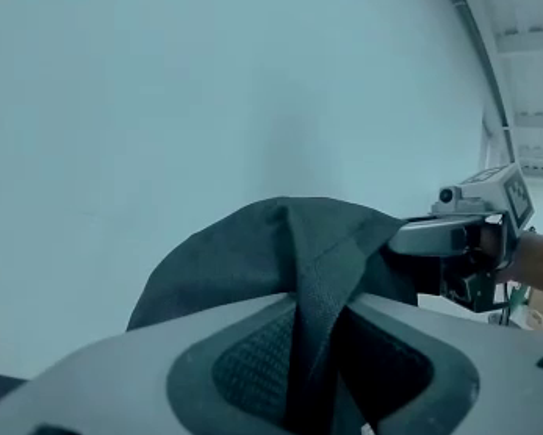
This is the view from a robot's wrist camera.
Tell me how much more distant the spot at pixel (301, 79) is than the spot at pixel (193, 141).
8.1 cm.
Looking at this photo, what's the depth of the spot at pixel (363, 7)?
54.6 cm.
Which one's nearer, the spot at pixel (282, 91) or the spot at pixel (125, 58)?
The spot at pixel (125, 58).
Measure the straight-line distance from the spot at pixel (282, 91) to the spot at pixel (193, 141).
23.3 cm.
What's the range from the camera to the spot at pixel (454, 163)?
117.2 cm.
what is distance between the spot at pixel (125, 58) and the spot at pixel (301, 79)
37.8 cm.
